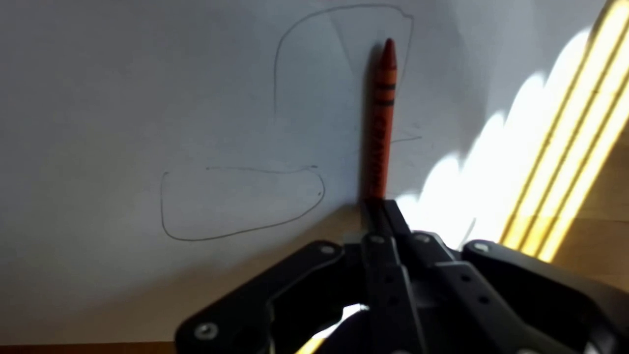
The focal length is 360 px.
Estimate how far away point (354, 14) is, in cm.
13.4
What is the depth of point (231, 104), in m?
0.138
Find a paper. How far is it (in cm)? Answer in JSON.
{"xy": [182, 103], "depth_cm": 13.4}
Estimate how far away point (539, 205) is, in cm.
20.0
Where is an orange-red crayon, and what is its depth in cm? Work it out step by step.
Location: (387, 65)
Opposite edges: (374, 198), (389, 38)
Size in the image = √((389 - 374)² + (198 - 38)²) = 161 px
True size ≈ 6.8 cm
Depth = focal length × true size / size in the image = 360 × 6.8 / 161 = 15.2 cm
